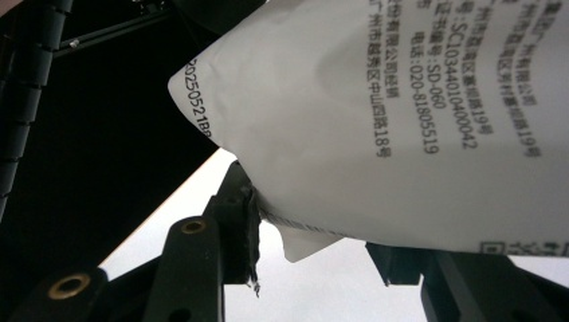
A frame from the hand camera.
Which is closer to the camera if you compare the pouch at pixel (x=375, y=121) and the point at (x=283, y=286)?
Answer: the pouch at pixel (x=375, y=121)
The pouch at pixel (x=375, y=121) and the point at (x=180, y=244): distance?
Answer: 5.3 centimeters
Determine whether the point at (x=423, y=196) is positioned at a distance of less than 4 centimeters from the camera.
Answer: no
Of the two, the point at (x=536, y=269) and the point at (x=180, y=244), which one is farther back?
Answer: the point at (x=536, y=269)
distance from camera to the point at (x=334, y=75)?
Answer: 6.5 centimeters
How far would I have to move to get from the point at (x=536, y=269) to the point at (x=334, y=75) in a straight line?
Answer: 19.1 centimeters
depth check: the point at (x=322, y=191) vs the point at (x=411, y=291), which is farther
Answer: the point at (x=411, y=291)
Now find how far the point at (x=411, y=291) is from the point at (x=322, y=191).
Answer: 16.0 centimeters
